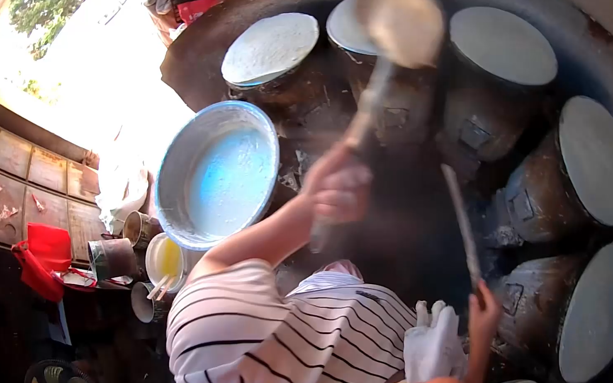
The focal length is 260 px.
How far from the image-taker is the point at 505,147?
758mm

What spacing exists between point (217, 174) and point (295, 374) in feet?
3.00

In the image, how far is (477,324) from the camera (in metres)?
0.35

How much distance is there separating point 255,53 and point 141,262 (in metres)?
1.65

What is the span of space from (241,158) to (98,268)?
133.1cm

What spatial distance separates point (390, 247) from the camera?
3.879ft

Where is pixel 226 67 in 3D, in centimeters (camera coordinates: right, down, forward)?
(-29.1, -44.7, 81.3)

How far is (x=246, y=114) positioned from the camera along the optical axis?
894mm

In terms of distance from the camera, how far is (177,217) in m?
0.92

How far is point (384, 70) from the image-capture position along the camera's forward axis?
0.24 meters

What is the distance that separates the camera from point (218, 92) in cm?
120.2

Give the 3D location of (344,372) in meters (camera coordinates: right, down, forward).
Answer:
(0.029, 0.143, 0.163)

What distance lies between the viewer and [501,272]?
97.5 centimetres

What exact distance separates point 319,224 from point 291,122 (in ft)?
2.38

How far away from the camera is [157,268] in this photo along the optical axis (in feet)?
3.31

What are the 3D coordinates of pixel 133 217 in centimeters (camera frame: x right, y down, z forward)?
(-130.5, 21.1, 160.1)

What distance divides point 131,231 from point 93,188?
2.506 ft
